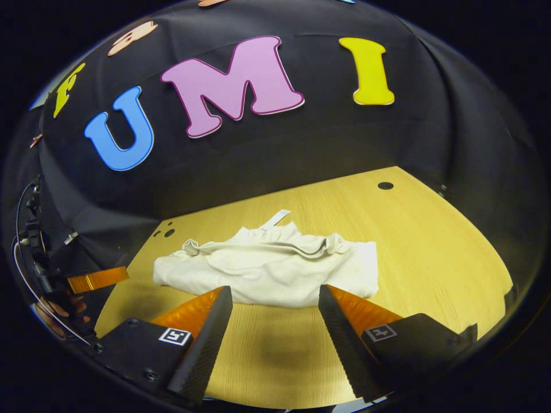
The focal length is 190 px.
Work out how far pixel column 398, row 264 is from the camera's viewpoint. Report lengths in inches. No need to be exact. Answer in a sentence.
In this image, the depth of pixel column 398, row 264 is roughly 12 inches.
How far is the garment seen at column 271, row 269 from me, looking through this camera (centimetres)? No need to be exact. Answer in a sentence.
The range from the camera to the garment seen at column 271, row 269 is 39 centimetres.
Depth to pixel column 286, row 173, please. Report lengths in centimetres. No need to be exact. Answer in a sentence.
In camera coordinates, pixel column 286, row 173 has a depth of 61 centimetres.
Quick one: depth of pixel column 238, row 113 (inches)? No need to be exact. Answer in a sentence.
Relative to the camera, pixel column 238, row 113 sits at a depth of 17 inches.
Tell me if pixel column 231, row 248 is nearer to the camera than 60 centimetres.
Yes
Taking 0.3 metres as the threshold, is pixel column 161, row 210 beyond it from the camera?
Yes
